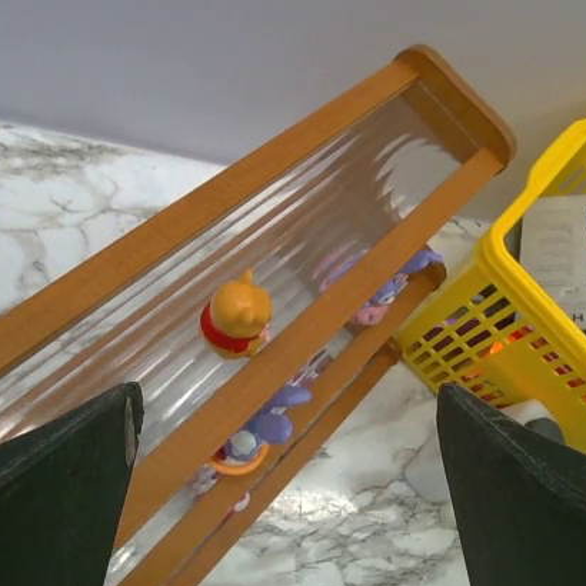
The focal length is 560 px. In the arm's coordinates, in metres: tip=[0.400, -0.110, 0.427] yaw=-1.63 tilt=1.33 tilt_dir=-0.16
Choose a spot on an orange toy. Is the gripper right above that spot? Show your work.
Orange toy: at (236, 318)
Going straight down, the gripper lands at: (199, 468)
Offset right in the picture ≈ 0.003 m
Offset up in the picture ≈ 0.055 m
Picture right, in the arm's axes = (cos(yaw), sin(yaw)) = (cos(-1.63), sin(-1.63)) = (-0.059, -0.998)
Picture up, in the arm's axes = (-sin(yaw), cos(yaw)) = (0.998, -0.059)
Move = offset right * picture right + offset up * picture up = 0.003 * (-0.059, -0.998) + 0.055 * (0.998, -0.059) = (0.055, -0.006) m
Target = tip + move = (0.400, -0.110) + (0.055, -0.006) = (0.455, -0.116) m
Length of the move = sqrt(0.055^2 + (-0.006)^2) = 0.055 m
Lined up (within 0.02 m)? 0.055 >= 0.02, so no
